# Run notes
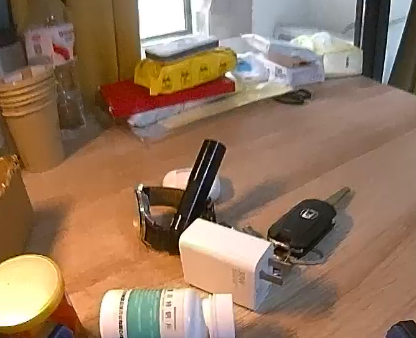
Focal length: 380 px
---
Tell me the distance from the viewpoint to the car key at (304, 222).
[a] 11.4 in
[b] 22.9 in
[a] 11.4 in

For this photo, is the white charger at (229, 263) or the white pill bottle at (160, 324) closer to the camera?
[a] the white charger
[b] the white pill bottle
[b] the white pill bottle

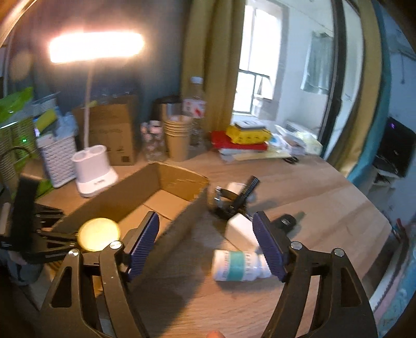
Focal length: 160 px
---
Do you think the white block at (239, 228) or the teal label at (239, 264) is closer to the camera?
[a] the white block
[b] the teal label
[b] the teal label

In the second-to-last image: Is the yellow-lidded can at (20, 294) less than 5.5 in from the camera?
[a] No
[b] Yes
[a] No

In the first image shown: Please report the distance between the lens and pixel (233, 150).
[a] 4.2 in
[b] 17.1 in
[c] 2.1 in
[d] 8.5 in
[b] 17.1 in

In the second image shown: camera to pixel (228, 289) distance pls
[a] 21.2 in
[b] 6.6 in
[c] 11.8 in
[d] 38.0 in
[b] 6.6 in

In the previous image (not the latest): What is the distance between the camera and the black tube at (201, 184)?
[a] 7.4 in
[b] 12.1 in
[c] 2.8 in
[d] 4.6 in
[b] 12.1 in

